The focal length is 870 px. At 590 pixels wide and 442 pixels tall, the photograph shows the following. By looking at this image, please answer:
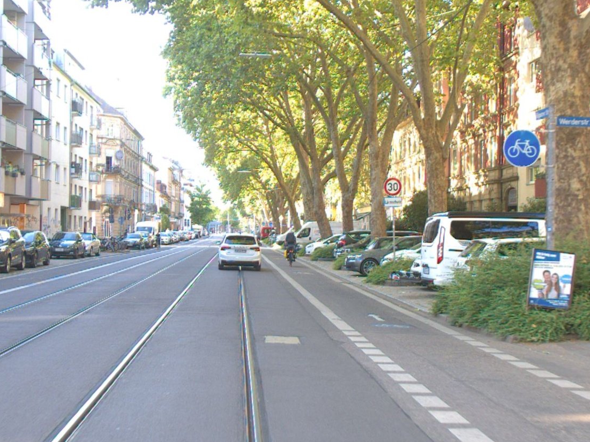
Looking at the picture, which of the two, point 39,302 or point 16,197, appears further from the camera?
point 16,197

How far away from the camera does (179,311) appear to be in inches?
634

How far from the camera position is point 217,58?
43.3m

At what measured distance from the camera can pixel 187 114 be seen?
68.4 metres

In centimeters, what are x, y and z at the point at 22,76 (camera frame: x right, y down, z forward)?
(-1718, -866, 5384)

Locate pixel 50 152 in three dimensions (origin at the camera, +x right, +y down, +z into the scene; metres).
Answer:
(-17.65, -4.73, 61.83)

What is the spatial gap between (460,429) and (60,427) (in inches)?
124

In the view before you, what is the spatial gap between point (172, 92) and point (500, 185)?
28.2m

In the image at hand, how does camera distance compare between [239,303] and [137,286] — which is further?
[137,286]

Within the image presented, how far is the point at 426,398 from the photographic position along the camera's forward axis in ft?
27.0

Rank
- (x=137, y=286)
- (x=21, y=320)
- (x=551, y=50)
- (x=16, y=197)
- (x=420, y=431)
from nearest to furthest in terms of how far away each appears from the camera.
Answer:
(x=420, y=431), (x=21, y=320), (x=551, y=50), (x=137, y=286), (x=16, y=197)

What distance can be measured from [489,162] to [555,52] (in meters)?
42.1

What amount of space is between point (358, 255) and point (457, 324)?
17.1m

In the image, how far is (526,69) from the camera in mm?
51960

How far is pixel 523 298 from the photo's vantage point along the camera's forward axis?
14472 mm

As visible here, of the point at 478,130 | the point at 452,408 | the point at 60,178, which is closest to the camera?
the point at 452,408

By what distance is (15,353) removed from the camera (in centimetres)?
1055

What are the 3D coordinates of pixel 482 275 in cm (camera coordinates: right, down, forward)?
(334, 94, 1565)

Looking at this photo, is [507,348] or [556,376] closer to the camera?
[556,376]

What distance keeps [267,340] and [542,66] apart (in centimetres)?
855

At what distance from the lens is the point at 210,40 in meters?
40.5

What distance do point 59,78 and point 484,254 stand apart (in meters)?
60.5

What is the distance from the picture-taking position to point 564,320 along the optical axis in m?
13.6
